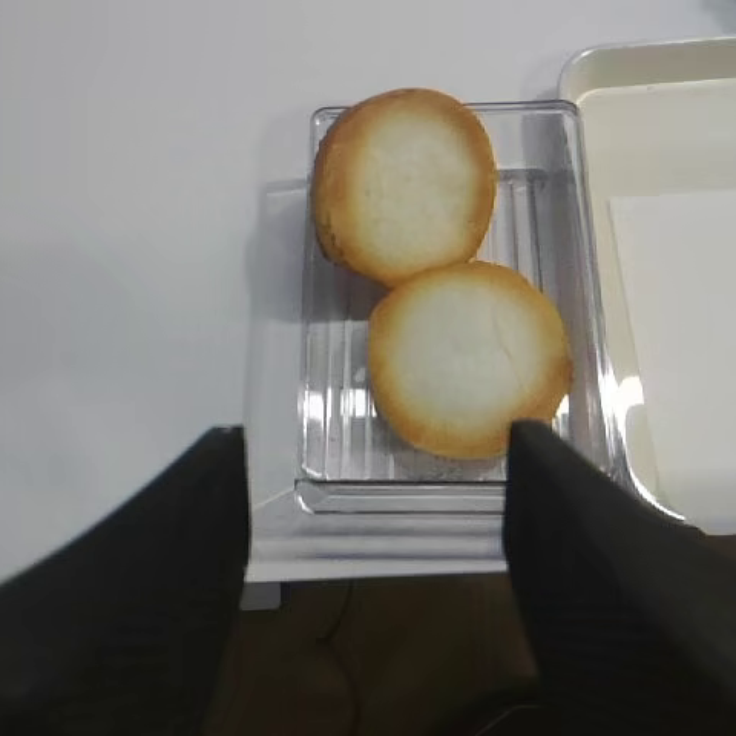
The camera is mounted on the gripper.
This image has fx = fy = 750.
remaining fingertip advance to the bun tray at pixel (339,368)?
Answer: 246 mm
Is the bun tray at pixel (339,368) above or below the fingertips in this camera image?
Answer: above
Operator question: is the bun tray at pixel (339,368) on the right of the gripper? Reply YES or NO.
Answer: NO
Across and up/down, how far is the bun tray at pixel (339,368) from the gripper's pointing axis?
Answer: 13 mm to the left and 86 mm down
